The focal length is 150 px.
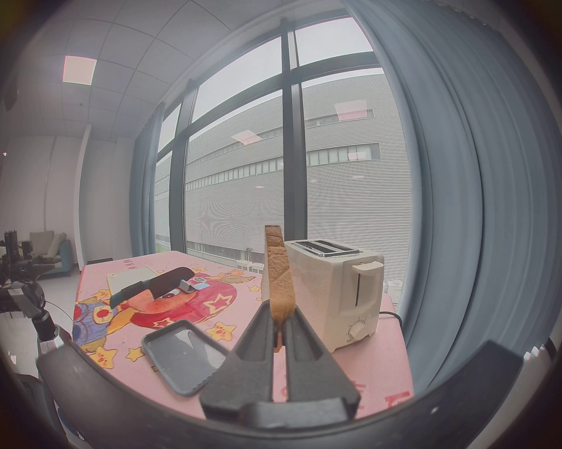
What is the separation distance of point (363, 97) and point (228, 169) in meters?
1.080

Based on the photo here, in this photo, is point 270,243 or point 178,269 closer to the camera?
point 270,243

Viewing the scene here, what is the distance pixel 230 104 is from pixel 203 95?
824 mm

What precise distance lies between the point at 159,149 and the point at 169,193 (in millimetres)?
1196

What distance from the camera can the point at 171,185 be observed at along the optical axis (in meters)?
1.445

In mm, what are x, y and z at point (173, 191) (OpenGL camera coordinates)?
(-1191, 362, -1476)

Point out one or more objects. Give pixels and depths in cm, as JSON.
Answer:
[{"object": "bread", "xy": [277, 278], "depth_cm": 8.2}]

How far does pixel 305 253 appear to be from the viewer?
0.268 m

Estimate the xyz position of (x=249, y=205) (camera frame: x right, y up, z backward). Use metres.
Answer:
(-0.217, 0.133, -1.073)

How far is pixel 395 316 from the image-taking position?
0.830 feet

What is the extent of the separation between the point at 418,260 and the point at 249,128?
1.295 m

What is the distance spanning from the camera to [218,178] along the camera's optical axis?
124.0 cm

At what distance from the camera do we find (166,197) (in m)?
1.725

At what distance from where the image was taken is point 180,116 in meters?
1.417

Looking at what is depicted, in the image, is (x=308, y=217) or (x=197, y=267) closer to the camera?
(x=197, y=267)

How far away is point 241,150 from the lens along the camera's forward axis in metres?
1.093

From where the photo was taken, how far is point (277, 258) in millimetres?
94

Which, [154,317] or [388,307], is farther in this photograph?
[388,307]
